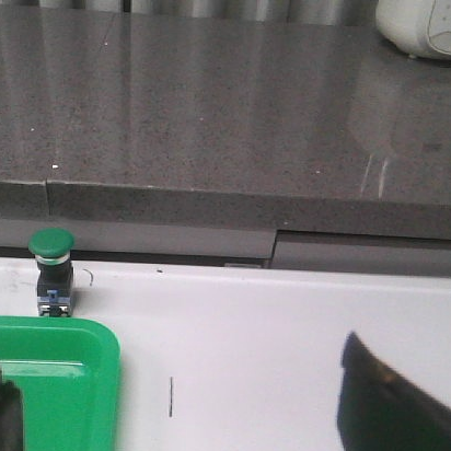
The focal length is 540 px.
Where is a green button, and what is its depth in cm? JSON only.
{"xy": [53, 243], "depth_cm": 45.6}
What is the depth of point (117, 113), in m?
0.632
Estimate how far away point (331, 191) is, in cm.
51.4
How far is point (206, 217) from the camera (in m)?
0.517
